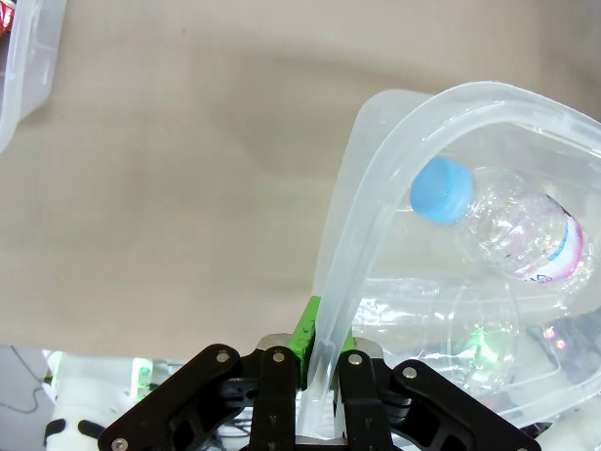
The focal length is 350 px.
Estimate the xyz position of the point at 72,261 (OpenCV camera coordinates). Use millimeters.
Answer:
(-207, 31, 275)

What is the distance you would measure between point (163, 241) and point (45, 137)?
138mm

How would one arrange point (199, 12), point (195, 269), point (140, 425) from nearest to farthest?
point (140, 425)
point (199, 12)
point (195, 269)

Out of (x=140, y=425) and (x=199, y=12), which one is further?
(x=199, y=12)

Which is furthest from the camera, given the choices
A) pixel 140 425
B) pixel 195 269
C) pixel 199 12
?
pixel 195 269

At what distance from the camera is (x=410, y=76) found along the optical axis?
0.279 meters

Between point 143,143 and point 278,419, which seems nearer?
point 278,419

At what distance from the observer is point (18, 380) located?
3.790ft

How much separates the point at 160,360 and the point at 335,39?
0.360m

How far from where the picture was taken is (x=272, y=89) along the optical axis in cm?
27.2

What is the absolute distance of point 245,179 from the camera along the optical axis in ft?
0.967

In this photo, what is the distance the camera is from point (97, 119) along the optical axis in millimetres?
235

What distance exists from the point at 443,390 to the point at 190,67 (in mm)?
259

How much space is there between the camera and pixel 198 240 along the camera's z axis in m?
0.303

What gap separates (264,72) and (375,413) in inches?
9.93

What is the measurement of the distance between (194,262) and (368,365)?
239mm

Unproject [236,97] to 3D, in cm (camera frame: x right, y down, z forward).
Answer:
(-5.0, -10.2, 26.5)

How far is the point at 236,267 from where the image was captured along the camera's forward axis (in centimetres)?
32.5

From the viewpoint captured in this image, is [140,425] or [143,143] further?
[143,143]

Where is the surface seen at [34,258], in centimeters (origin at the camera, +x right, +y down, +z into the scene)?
(-24.3, 2.8, 25.9)

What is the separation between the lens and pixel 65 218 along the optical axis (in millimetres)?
257

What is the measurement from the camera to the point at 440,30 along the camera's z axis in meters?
0.265

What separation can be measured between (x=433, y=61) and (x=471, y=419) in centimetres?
28.9
